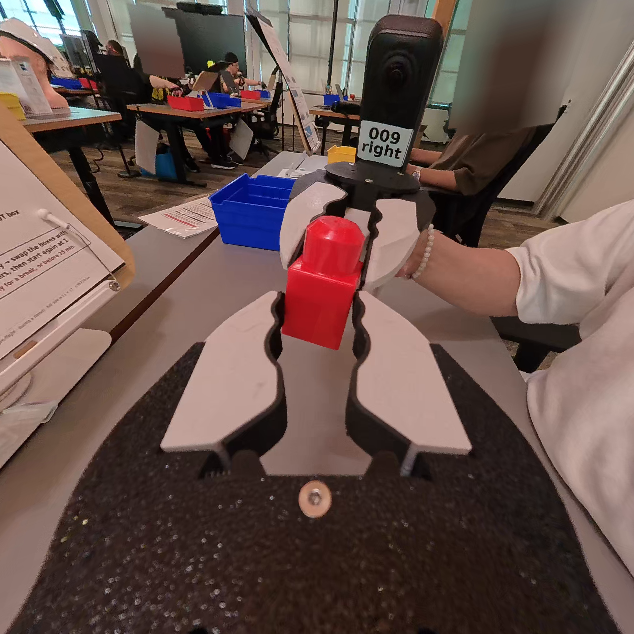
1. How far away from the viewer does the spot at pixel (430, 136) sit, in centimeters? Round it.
484 centimeters
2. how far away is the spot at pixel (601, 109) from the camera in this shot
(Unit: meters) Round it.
2.71 meters
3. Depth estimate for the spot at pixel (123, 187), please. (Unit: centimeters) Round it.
289 centimeters
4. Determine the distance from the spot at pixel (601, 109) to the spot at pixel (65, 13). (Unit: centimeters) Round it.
813 centimeters
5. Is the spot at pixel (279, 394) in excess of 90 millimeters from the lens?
No
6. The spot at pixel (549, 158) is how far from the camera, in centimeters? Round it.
317 centimeters
